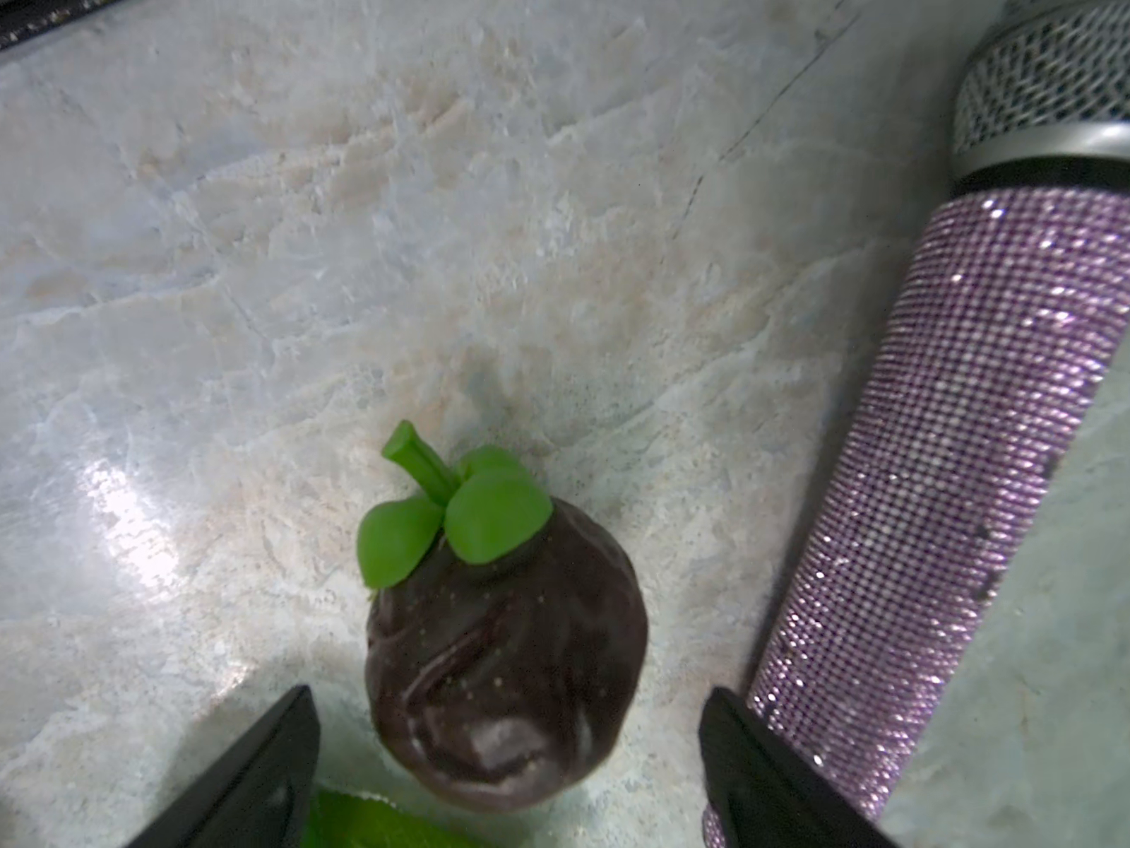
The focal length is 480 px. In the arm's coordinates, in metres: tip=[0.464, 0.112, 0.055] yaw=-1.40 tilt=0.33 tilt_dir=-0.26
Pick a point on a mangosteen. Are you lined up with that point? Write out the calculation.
Mangosteen: pixel (503, 660)
Where the gripper would land: (503, 711)
Gap right in the image ≈ -0.001 m
Gap up in the image ≈ 0.017 m
Image right, in the arm's axes = (cos(yaw), sin(yaw)) = (cos(-1.40), sin(-1.40)) = (0.170, -0.985)
Image up, in the arm's axes = (-sin(yaw), cos(yaw)) = (0.985, 0.170)
Move = gap right * image right + gap up * image up = -0.001 * (0.170, -0.985) + 0.017 * (0.985, 0.170) = (0.017, 0.004) m
Target = tip + move = (0.464, 0.112) + (0.017, 0.004) = (0.481, 0.116) m
Distance to move = sqrt(0.017^2 + 0.004^2) = 0.017 m
Lined up (within 0.02 m)? 0.017 < 0.02, so yes
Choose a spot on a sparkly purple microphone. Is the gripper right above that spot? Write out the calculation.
Sparkly purple microphone: pixel (941, 476)
Where the gripper would land: (503, 711)
Gap right in the image ≈ 0.103 m
Gap up in the image ≈ 0.039 m
Image right, in the arm's axes = (cos(yaw), sin(yaw)) = (cos(-1.40), sin(-1.40)) = (0.170, -0.985)
Image up, in the arm's axes = (-sin(yaw), cos(yaw)) = (0.985, 0.170)
Move = gap right * image right + gap up * image up = 0.103 * (0.170, -0.985) + 0.039 * (0.985, 0.170) = (0.056, -0.095) m
Target = tip + move = (0.464, 0.112) + (0.056, -0.095) = (0.520, 0.017) m
Distance to move = sqrt(0.056^2 + (-0.095)^2) = 0.110 m
Lined up (within 0.02 m)? 0.110 >= 0.02, so no
